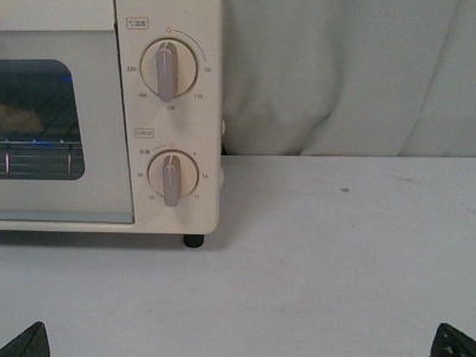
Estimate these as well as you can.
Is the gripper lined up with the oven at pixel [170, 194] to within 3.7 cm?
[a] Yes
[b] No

[b]

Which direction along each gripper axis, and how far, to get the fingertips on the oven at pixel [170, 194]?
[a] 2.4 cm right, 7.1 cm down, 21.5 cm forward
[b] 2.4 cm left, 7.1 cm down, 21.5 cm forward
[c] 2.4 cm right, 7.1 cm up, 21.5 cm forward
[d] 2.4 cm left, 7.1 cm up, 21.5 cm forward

[b]

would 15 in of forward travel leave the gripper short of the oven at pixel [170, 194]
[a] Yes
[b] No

[b]

